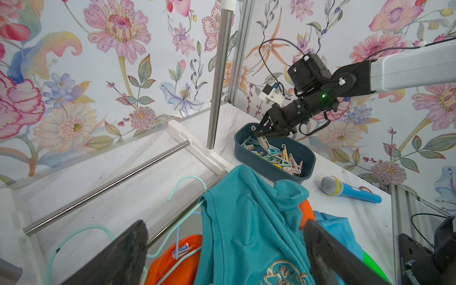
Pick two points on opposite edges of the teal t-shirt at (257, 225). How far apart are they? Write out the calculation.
Actual size ~ 15.1 cm
Edges: (202, 225), (299, 225)
Apparent size = 299 - 202 = 97 px
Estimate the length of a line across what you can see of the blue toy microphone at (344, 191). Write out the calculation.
Actual size ~ 15.0 cm
Edges: (321, 181), (367, 201)
Apparent size = sqrt((367 - 321)**2 + (201 - 181)**2) = 50 px
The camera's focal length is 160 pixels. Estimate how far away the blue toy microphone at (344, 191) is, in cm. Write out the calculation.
Depth = focal length * actual size / apparent size = 160 * 15.0 / 50 = 48.0 cm
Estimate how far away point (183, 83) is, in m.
0.633
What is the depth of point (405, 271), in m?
0.341
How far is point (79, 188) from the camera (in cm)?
36.9
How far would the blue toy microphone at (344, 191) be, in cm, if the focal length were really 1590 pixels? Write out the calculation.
Depth = focal length * actual size / apparent size = 1590 * 15.0 / 50 = 477.0 cm
